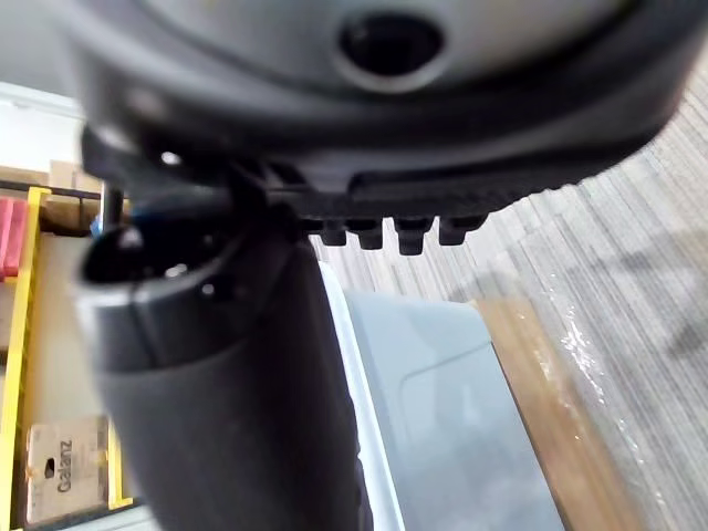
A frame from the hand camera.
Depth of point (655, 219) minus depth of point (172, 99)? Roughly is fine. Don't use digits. forty-seven centimetres
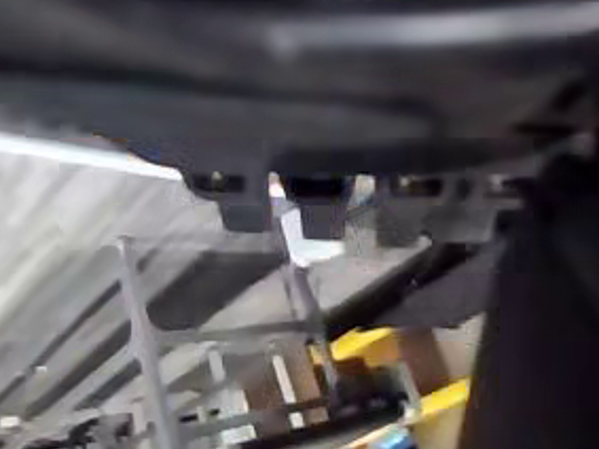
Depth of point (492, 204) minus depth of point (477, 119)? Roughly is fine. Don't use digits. four centimetres
